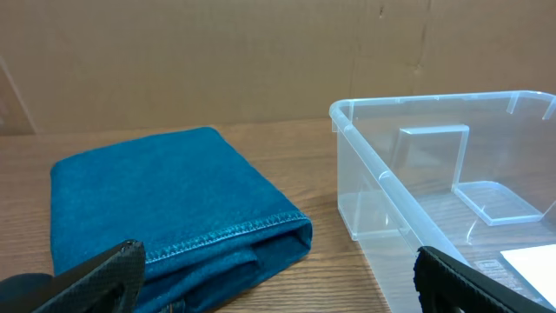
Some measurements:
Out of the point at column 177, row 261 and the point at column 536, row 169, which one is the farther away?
Looks like the point at column 536, row 169.

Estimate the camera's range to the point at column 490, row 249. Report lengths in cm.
Maybe 31 cm.

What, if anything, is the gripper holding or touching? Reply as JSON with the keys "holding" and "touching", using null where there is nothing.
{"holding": null, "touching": null}

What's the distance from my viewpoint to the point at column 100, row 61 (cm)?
The depth is 53 cm.

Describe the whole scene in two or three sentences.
A folded blue cloth item with a stitched edge rests on the left of a wood-look surface, and a clear, open-topped plastic container stands on the right. A plain brown panel that looks like cardboard forms the background. The dark tips of an open gripper show at the bottom of the view.

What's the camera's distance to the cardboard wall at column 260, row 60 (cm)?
Roughly 57 cm from the viewpoint.

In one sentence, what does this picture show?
A folded piece of blue fabric lies on a wooden surface next to a clear plastic container, with a gripper's dark fingertips at the bottom edge.

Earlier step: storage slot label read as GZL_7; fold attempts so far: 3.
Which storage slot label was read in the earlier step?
The storage slot label was GZL_7.

